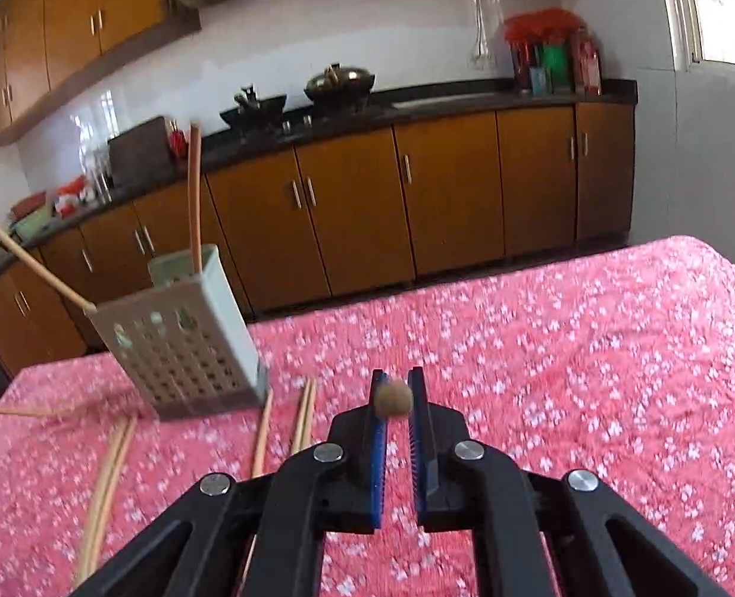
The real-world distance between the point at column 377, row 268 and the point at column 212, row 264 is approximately 4 ft.
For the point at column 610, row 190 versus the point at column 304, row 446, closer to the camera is the point at column 304, row 446.
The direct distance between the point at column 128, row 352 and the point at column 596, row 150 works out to 6 ft.
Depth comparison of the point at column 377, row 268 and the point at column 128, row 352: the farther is the point at column 377, row 268.
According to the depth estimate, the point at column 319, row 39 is 5 ft from the camera.
